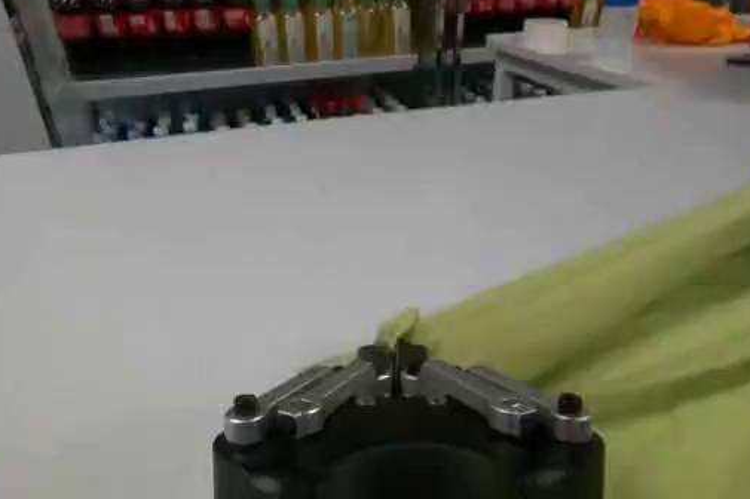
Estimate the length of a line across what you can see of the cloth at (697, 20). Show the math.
True span ~ 9.1 cm
Edge pixels: (697, 0), (697, 43)
Span in the image = 43 - 0 = 43 px
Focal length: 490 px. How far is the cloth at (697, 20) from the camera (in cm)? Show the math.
Depth = focal length * true span / span in the image = 490 * 9.1 / 43 = 103.7 cm
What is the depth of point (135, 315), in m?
0.29
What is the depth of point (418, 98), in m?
1.42
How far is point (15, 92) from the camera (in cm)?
141.3
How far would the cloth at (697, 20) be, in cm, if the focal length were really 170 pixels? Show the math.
Depth = focal length * true span / span in the image = 170 * 9.1 / 43 = 36.0 cm
